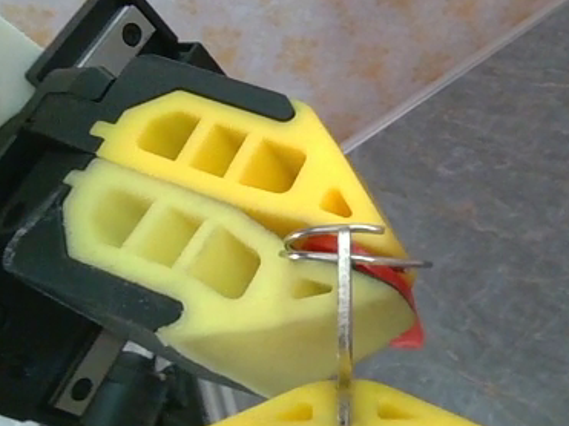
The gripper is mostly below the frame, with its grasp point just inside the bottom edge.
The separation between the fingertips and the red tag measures 1 inch.
